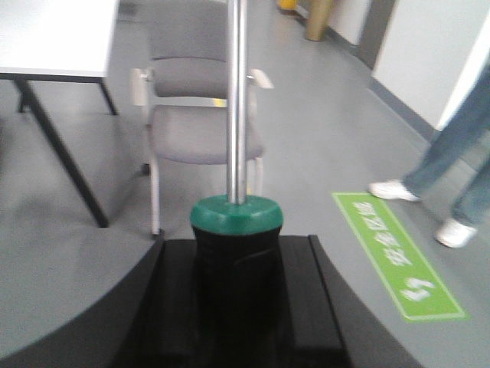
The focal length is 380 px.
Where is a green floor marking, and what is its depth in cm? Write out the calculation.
Pixel: (398, 257)
Endpoints: (345, 192), (438, 320)
Apparent size = sqrt((438 - 345)^2 + (320 - 192)^2) = 158 px
Real size ≈ 76.3 cm
Depth = focal length * real size / apparent size = 380 * 76.3 / 158 = 183.5 cm
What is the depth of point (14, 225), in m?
1.573
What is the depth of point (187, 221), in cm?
171.1
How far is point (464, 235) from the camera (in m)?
1.809
